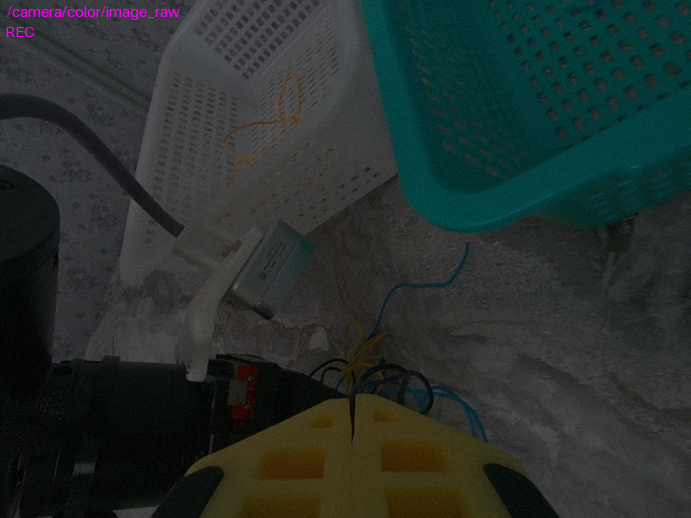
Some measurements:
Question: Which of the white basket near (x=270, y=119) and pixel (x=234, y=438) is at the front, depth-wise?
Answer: pixel (x=234, y=438)

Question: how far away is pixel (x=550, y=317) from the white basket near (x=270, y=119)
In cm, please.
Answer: 37.3 centimetres

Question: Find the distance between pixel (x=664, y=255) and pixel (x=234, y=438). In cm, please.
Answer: 19.4 centimetres

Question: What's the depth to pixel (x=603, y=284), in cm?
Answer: 19.5 centimetres

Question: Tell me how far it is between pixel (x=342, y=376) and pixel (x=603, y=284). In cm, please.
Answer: 16.3 centimetres

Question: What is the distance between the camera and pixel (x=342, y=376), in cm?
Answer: 28.1 centimetres

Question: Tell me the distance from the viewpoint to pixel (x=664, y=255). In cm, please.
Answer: 18.3 centimetres

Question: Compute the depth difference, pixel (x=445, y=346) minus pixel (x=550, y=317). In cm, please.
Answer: 3.3 centimetres

